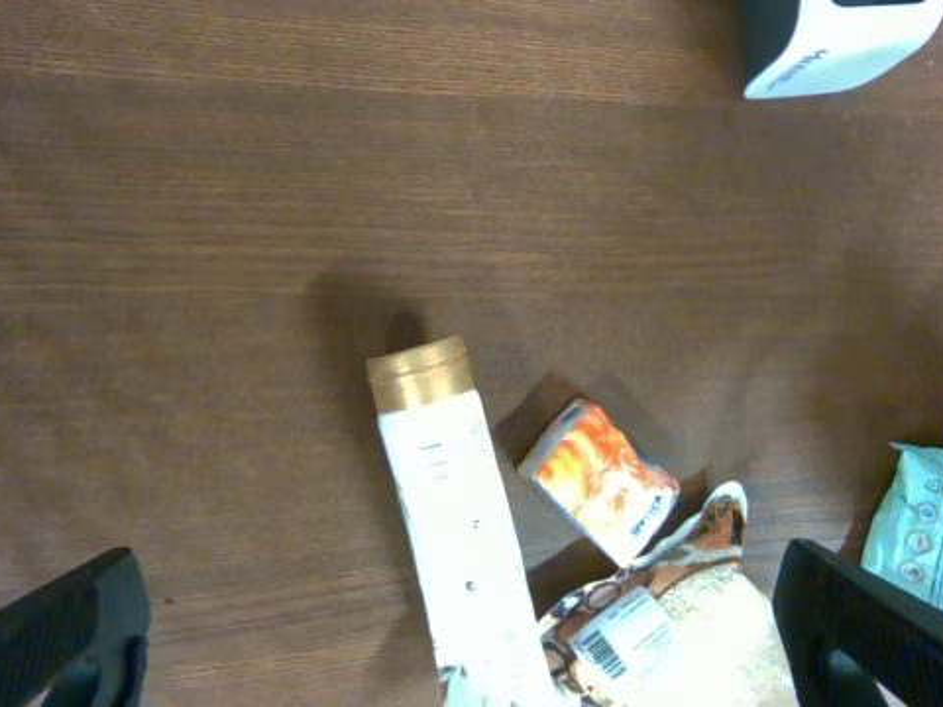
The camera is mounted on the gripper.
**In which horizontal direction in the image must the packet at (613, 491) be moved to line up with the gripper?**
left

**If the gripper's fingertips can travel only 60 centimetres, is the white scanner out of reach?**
no

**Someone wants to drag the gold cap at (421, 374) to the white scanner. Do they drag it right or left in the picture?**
right

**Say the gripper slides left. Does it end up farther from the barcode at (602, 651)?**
yes

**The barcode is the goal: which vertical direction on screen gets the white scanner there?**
down

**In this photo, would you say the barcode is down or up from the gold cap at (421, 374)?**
down

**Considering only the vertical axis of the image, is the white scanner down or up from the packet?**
up

